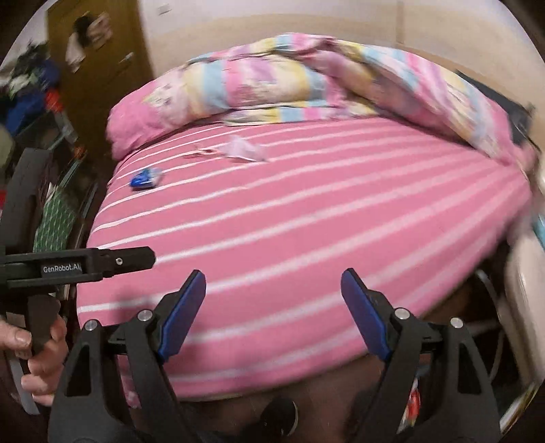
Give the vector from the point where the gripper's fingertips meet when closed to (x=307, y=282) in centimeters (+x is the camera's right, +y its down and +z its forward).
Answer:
(4.4, 4.8, 14.4)

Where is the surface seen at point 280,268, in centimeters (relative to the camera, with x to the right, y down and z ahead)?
(1.0, 6.7, 28.6)

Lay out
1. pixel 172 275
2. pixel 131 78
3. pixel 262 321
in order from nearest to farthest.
1. pixel 262 321
2. pixel 172 275
3. pixel 131 78

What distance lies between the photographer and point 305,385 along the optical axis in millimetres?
517

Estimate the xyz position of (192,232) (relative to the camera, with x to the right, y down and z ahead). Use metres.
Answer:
(-0.138, 0.022, 0.340)

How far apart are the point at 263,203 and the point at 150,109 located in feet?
1.789

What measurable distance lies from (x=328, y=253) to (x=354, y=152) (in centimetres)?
29.9

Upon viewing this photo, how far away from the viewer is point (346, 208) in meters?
0.348

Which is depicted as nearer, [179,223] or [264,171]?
[179,223]

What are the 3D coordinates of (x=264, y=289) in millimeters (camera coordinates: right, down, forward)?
(-12, 93, 269)

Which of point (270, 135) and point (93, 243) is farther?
point (270, 135)

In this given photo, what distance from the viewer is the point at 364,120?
1.976ft

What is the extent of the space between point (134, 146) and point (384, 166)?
0.760m

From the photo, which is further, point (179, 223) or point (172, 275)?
point (179, 223)

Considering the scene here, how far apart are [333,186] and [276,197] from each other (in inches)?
4.40

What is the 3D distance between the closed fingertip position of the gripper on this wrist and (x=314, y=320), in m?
0.169

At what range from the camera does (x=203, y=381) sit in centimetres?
22.7

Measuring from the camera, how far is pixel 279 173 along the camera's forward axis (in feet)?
1.412

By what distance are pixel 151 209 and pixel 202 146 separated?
245mm

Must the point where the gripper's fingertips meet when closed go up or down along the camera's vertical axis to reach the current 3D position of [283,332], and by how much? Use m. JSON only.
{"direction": "down", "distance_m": 0.112}

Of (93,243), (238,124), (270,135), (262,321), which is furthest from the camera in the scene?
(238,124)

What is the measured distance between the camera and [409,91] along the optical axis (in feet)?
1.565

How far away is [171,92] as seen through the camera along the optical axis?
0.551m

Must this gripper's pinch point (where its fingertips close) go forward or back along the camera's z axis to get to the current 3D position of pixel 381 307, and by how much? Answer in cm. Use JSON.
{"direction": "back", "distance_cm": 5.1}

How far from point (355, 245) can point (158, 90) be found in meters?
0.758

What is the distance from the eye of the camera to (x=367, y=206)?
0.346 metres

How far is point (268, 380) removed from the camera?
0.242 metres
